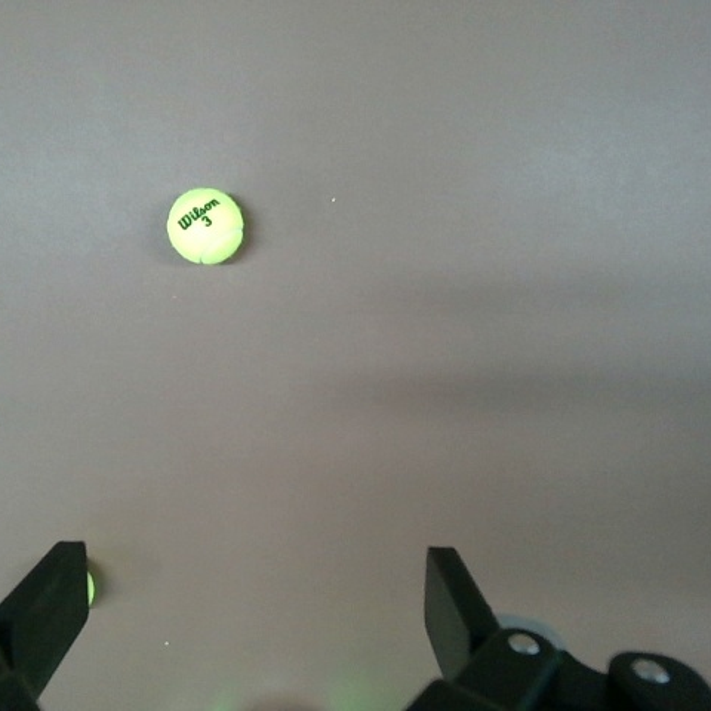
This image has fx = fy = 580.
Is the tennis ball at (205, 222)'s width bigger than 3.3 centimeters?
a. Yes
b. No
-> a
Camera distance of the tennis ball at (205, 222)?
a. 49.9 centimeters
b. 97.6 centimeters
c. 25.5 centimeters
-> a
